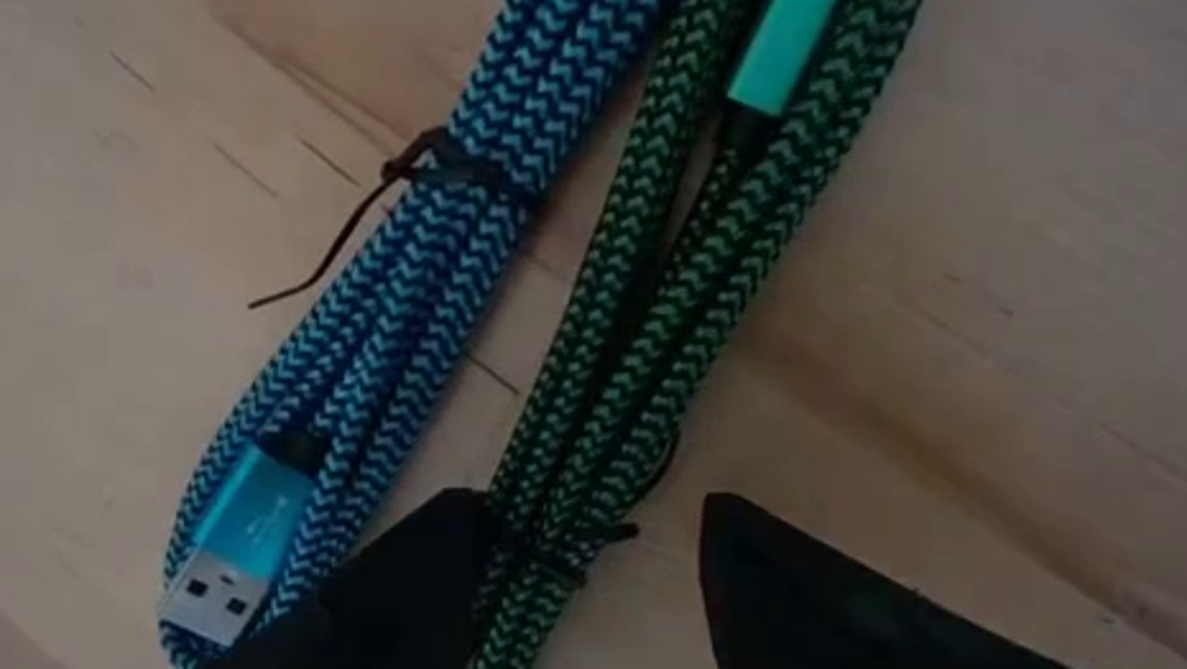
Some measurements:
Operator: How long is the blue USB-A plug at pixel <253, 514> in actual size?
A: 6.4cm
B: 3.5cm
Robot: B
Operator: Tell me the distance from the camera to the blue USB-A plug at pixel <253, 514>.
A: 6.6cm
B: 12.1cm
C: 22.3cm
Robot: B
Operator: Exceeds 3cm in width: the blue USB-A plug at pixel <253, 514>?
A: Yes
B: No
Robot: B
